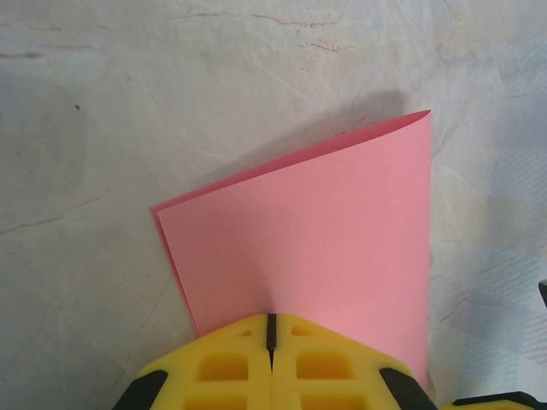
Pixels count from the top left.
How much farther the paper near (325, 231) is than pixel (136, 221) from the camera: 2.8 centimetres.
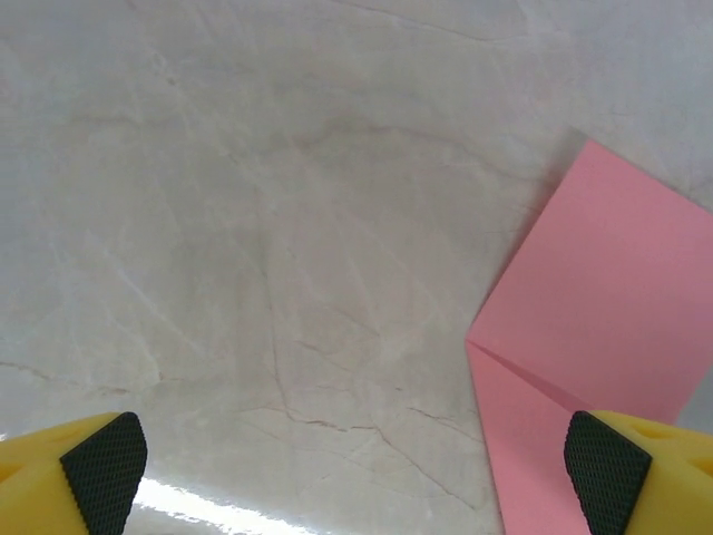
How much farther the pink paper near (607, 290) is than pixel (332, 339) from the camera: 3.5 centimetres.
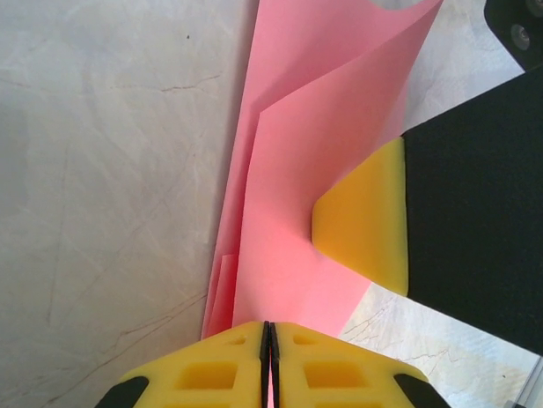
How much farther pixel (510, 350) is than pixel (21, 354) from the camera: 31.1 centimetres.
